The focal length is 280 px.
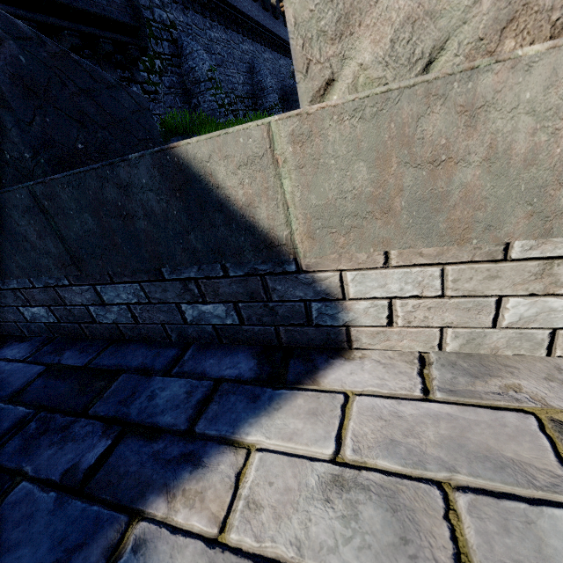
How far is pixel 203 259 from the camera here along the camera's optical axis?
1.36 m

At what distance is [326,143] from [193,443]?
4.11 feet

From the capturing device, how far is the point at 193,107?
15.4m

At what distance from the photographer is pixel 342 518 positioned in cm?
81

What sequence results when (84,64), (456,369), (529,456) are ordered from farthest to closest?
(84,64) → (456,369) → (529,456)

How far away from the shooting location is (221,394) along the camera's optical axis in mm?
1320

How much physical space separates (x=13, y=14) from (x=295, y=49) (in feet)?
26.0

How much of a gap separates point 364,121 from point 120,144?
2131mm

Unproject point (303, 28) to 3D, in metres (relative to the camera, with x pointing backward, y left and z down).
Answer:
(-1.03, -0.08, -0.92)

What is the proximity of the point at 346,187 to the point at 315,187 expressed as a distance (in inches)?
4.4

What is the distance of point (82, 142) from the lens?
196cm

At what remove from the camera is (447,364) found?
1185 mm

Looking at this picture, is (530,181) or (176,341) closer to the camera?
(530,181)

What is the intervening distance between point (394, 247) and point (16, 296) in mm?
2566

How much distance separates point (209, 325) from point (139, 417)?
21.4 inches

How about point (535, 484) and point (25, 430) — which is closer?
point (535, 484)

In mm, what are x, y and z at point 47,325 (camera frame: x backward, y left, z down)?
(-2129, 1766, 329)

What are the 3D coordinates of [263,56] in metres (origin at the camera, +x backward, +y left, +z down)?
(-25.47, 1.63, -20.34)

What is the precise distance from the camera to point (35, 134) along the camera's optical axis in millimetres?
1695

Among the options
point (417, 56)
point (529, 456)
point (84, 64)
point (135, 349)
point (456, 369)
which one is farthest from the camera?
point (84, 64)

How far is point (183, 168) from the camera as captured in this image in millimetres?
1143

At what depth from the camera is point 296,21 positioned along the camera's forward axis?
1.02 metres

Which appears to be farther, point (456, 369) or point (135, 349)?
point (135, 349)
